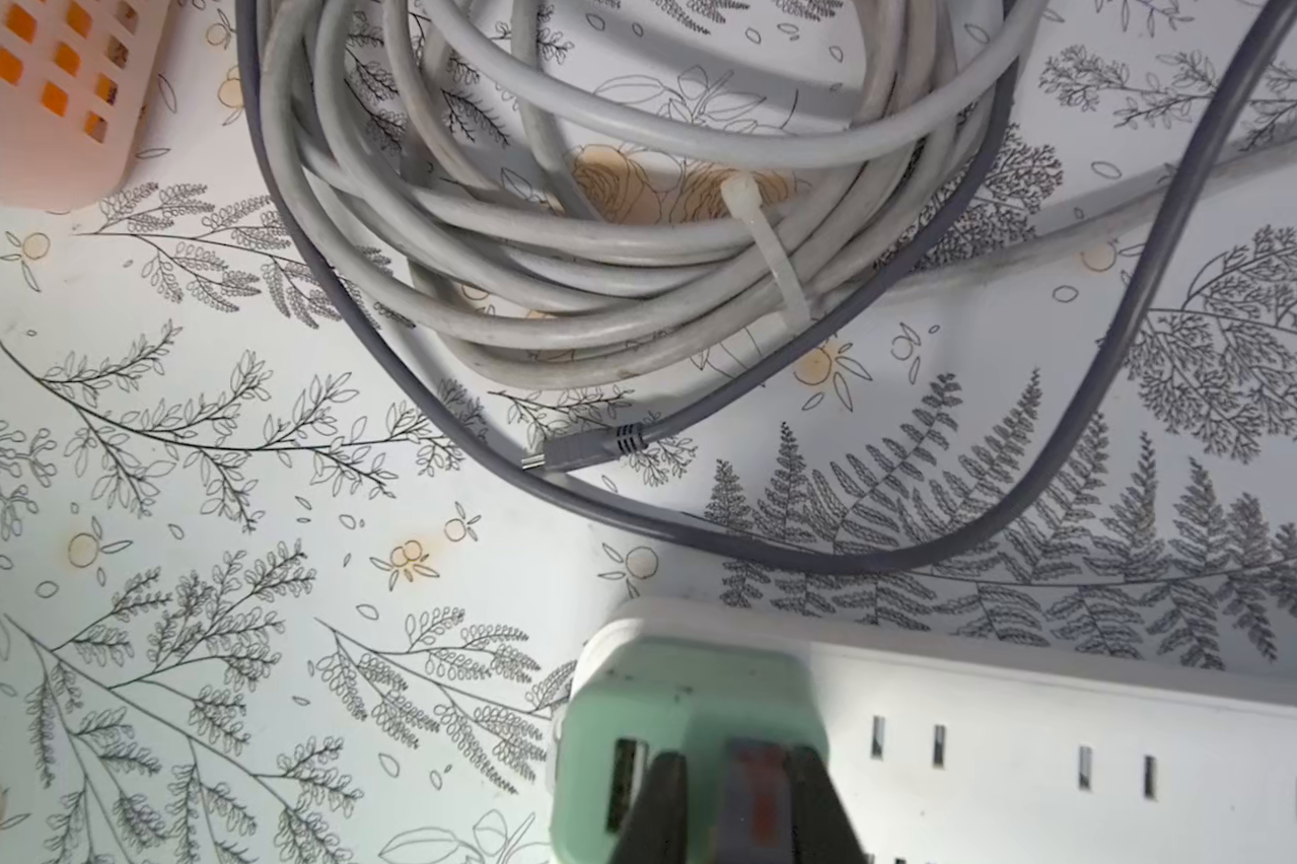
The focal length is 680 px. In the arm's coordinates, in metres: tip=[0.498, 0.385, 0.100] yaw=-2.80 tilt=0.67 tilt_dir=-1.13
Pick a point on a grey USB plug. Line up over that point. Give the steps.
Grey USB plug: at (750, 800)
Where the gripper would land: (730, 789)
Gap right in the image ≈ 0.004 m
Gap up in the image ≈ 0.002 m
Image right, in the arm's axes = (cos(yaw), sin(yaw)) = (cos(-2.80), sin(-2.80)) = (-0.942, -0.335)
Image up, in the arm's axes = (-sin(yaw), cos(yaw)) = (0.335, -0.942)
Move = gap right × image right + gap up × image up = 0.004 × (-0.942, -0.335) + 0.002 × (0.335, -0.942) = (-0.003, -0.003) m
New position = tip + move = (0.498, 0.385) + (-0.003, -0.003) = (0.495, 0.382) m
Length of the move = √((-0.003)² + (-0.003)²) = 0.004 m
Lined up already (within 0.02 m)? 0.004 < 0.02, so yes
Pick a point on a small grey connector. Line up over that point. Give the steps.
Small grey connector: at (585, 449)
Where the gripper would land: (730, 789)
Gap right in the image ≈ -0.047 m
Gap up in the image ≈ 0.055 m
Image right, in the arm's axes = (cos(yaw), sin(yaw)) = (cos(-2.80), sin(-2.80)) = (-0.942, -0.335)
Image up, in the arm's axes = (-sin(yaw), cos(yaw)) = (0.335, -0.942)
Move = gap right × image right + gap up × image up = -0.047 × (-0.942, -0.335) + 0.055 × (0.335, -0.942) = (0.063, -0.036) m
New position = tip + move = (0.498, 0.385) + (0.063, -0.036) = (0.561, 0.349) m
Length of the move = √(0.063² + (-0.036)²) = 0.073 m
Lined up already (within 0.02 m)? 0.073 ≥ 0.02, so no
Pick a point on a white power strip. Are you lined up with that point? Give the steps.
White power strip: at (1219, 712)
Where the gripper would land: (730, 789)
Gap right in the image ≈ 0.097 m
Gap up in the image ≈ -0.001 m
Image right, in the arm's axes = (cos(yaw), sin(yaw)) = (cos(-2.80), sin(-2.80)) = (-0.942, -0.335)
Image up, in the arm's axes = (-sin(yaw), cos(yaw)) = (0.335, -0.942)
Move = gap right × image right + gap up × image up = 0.097 × (-0.942, -0.335) + (-0.001) × (0.335, -0.942) = (-0.092, -0.032) m
New position = tip + move = (0.498, 0.385) + (-0.092, -0.032) = (0.406, 0.353) m
Length of the move = √((-0.092)² + (-0.032)²) = 0.097 m
Lined up (within 0.02 m)? 0.097 ≥ 0.02, so no
